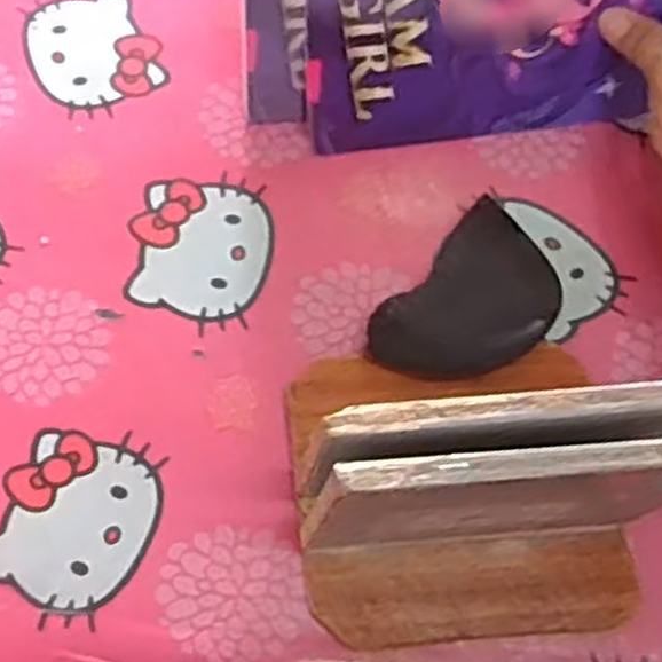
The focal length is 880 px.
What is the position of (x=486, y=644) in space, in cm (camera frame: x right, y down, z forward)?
(6.7, 13.8, 39.6)

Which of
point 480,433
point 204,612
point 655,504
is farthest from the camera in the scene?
point 655,504

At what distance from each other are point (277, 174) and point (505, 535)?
0.221 m

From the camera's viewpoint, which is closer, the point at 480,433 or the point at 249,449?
the point at 480,433

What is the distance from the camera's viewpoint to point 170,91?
1.631 ft

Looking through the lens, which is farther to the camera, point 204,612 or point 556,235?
point 556,235

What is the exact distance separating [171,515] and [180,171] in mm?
188

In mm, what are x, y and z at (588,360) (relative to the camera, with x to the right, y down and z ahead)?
(128, 15, 464)

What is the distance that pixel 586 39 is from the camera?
0.496 metres

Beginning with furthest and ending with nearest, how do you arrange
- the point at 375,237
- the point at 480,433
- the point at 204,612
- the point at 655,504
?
the point at 375,237 → the point at 655,504 → the point at 204,612 → the point at 480,433

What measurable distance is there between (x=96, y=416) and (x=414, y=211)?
202 millimetres

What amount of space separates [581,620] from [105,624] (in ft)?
0.697

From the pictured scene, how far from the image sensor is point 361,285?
0.464m

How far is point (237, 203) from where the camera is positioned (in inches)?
18.59

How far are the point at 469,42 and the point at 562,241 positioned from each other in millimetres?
116

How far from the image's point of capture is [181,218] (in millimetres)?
465

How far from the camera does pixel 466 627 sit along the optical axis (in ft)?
1.301

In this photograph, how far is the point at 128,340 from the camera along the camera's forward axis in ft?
1.426

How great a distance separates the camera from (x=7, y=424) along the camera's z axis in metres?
0.408

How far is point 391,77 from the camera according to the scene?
48.6 cm

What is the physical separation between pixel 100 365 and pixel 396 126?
21.1 centimetres

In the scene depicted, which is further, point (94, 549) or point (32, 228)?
point (32, 228)

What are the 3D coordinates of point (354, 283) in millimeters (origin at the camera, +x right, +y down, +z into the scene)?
(11, -24, 464)
